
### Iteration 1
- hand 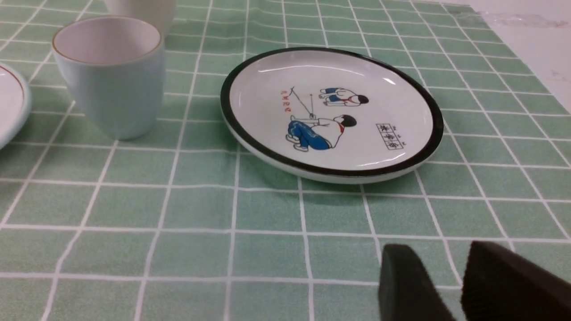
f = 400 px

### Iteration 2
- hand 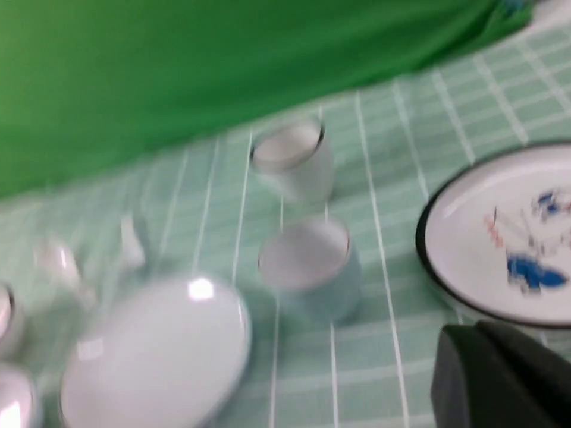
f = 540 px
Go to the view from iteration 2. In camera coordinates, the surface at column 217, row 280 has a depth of 0.487 m.
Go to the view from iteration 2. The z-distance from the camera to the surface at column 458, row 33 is 0.639 m.
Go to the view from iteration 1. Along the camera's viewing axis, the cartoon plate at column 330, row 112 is 0.374 m out.
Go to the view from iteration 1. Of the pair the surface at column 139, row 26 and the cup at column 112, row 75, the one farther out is the surface at column 139, row 26.
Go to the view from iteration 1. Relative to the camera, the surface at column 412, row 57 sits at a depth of 0.479 m.
